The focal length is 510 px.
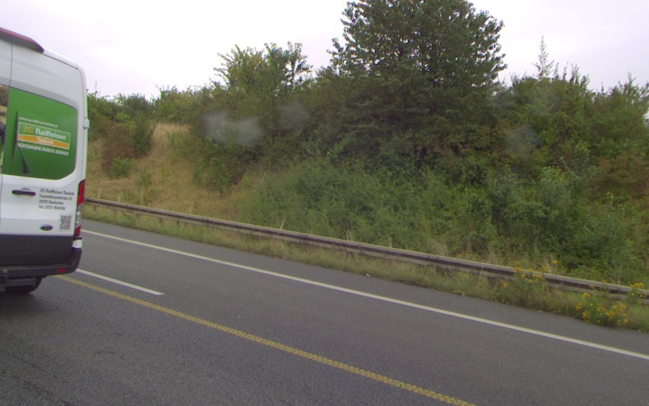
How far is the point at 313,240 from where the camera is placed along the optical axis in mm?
14786

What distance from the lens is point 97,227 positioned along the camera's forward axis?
5.61 metres

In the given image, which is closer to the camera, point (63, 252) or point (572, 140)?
point (63, 252)

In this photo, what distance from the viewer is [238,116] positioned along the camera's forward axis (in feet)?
93.2

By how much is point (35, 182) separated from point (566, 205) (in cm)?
1441

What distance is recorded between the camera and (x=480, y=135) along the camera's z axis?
19662 mm

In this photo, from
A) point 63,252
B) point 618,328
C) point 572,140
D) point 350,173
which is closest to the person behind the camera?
point 63,252

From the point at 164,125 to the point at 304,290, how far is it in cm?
2810

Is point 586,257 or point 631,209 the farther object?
point 631,209

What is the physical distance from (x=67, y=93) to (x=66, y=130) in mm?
374

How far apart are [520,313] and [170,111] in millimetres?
31798

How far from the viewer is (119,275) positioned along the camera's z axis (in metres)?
8.38

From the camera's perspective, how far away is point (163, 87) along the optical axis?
44.2 meters

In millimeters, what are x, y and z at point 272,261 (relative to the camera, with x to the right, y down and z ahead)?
(-1378, 1489, 13329)

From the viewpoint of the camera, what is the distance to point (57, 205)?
5.19 metres

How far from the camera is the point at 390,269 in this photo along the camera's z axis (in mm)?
13162

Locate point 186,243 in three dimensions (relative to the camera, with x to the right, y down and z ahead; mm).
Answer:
(-4146, 1160, 15166)

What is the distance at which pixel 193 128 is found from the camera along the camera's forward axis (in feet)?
89.8

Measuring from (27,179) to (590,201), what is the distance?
15.2m

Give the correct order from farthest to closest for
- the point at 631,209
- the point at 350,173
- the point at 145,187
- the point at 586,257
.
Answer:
the point at 145,187
the point at 350,173
the point at 631,209
the point at 586,257

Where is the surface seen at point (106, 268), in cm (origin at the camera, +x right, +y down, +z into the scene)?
(-379, 110, 882)

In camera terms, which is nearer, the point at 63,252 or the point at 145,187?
the point at 63,252

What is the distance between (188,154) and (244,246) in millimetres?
15125
